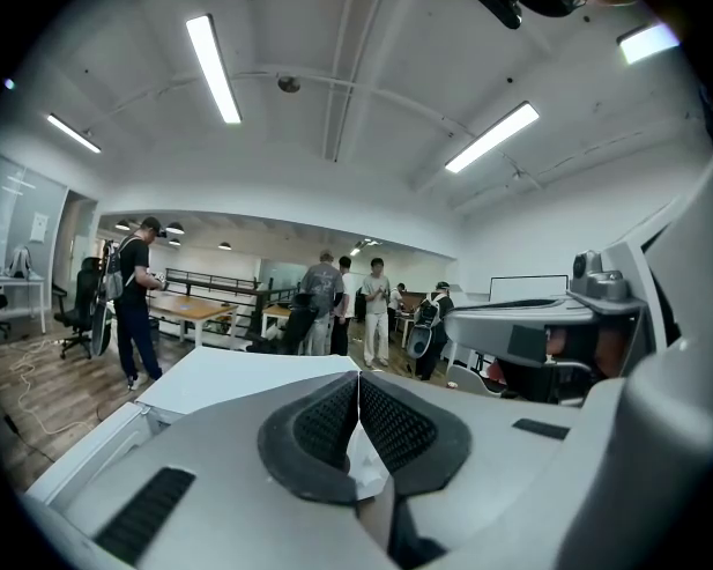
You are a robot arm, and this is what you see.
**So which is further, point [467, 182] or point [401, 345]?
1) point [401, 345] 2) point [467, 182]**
1

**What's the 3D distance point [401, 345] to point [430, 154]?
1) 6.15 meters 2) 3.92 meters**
2

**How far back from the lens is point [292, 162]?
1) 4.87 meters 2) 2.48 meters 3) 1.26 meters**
2

